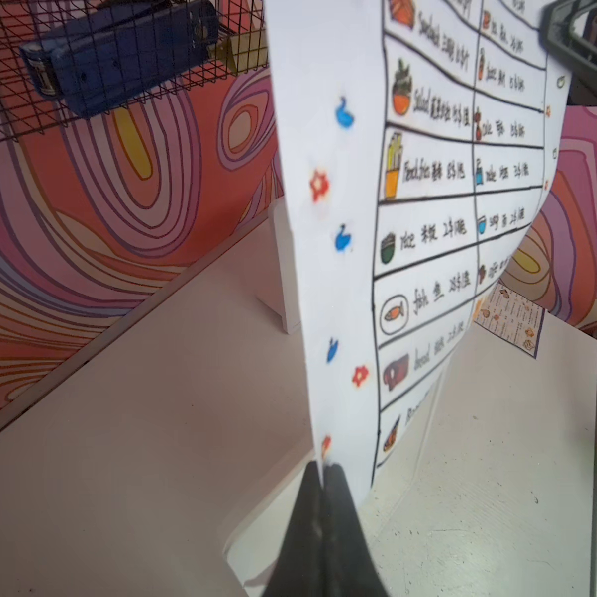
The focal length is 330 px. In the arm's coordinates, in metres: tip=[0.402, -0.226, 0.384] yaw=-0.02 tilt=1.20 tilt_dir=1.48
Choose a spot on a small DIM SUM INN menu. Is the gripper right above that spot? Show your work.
Small DIM SUM INN menu: at (422, 90)
Going straight down, the gripper lands at: (263, 576)
Gap right in the picture ≈ 0.019 m
Gap up in the picture ≈ 0.085 m
Picture right, in the arm's axes = (cos(yaw), sin(yaw)) = (cos(-0.02), sin(-0.02)) = (1.000, -0.020)
Picture up, in the arm's axes = (-sin(yaw), cos(yaw)) = (0.020, 1.000)
Move = gap right × picture right + gap up × picture up = 0.019 × (1.000, -0.020) + 0.085 × (0.020, 1.000) = (0.021, 0.085) m
Target = tip + move = (0.402, -0.226) + (0.021, 0.085) = (0.423, -0.141) m
Distance to move = √(0.021² + 0.085²) = 0.088 m
Lined up (within 0.02 m)? 0.088 ≥ 0.02, so no
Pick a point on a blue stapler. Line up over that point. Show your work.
Blue stapler: at (124, 48)
Going straight down, the gripper lands at: (263, 576)
Gap right in the picture ≈ -0.125 m
Gap up in the picture ≈ 0.214 m
Picture right, in the arm's axes = (cos(yaw), sin(yaw)) = (cos(-0.02), sin(-0.02)) = (1.000, -0.020)
Picture up, in the arm's axes = (-sin(yaw), cos(yaw)) = (0.020, 1.000)
Move = gap right × picture right + gap up × picture up = -0.125 × (1.000, -0.020) + 0.214 × (0.020, 1.000) = (-0.121, 0.216) m
Target = tip + move = (0.402, -0.226) + (-0.121, 0.216) = (0.281, -0.010) m
Distance to move = √((-0.121)² + 0.216²) = 0.248 m
Lined up to begin with (within 0.02 m)? 0.248 ≥ 0.02, so no
